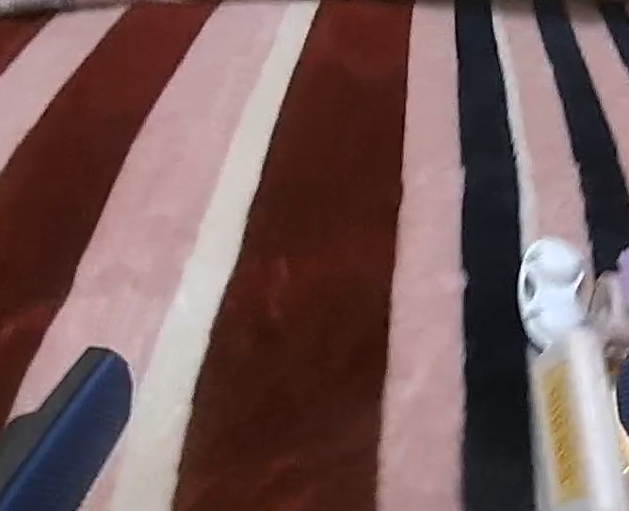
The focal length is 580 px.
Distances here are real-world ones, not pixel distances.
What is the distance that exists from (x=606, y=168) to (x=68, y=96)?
33.8 cm

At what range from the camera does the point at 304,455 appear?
8.28 inches

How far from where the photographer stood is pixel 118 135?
316 millimetres

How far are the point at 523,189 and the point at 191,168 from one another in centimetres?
17.9

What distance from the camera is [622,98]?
353 mm

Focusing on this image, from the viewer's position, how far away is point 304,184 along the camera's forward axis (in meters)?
0.30

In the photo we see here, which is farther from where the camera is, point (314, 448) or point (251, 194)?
point (251, 194)

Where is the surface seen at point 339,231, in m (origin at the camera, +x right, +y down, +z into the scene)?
(0.012, -0.012, 0.278)

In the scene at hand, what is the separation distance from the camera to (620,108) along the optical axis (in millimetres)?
345

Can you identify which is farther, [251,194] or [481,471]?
[251,194]

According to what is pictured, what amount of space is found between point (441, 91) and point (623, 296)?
0.627 feet

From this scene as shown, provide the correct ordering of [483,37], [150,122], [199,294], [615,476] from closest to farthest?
[615,476] < [199,294] < [150,122] < [483,37]

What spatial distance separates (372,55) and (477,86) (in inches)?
2.93

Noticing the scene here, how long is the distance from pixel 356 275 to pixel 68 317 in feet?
0.44

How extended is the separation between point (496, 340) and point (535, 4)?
33.4 centimetres

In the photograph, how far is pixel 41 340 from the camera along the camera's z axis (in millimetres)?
237

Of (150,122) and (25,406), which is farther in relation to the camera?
(150,122)

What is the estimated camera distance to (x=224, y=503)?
0.20m

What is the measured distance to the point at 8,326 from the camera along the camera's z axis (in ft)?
0.79

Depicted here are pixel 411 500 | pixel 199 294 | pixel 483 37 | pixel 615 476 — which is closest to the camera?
pixel 615 476

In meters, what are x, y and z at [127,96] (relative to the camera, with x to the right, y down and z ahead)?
(-0.119, -0.096, 0.339)

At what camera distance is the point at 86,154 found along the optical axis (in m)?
0.31

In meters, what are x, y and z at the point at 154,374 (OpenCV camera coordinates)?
(-0.066, 0.050, 0.230)
